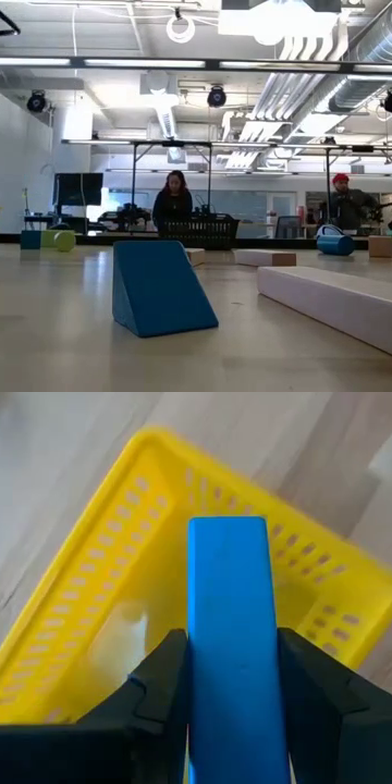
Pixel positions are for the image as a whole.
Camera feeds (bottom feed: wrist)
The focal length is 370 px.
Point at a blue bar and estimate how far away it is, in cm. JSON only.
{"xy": [228, 605], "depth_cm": 9.8}
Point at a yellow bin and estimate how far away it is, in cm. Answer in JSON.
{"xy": [103, 623], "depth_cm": 19.5}
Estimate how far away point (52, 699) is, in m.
0.194
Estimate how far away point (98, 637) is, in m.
0.197
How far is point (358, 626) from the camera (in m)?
0.134
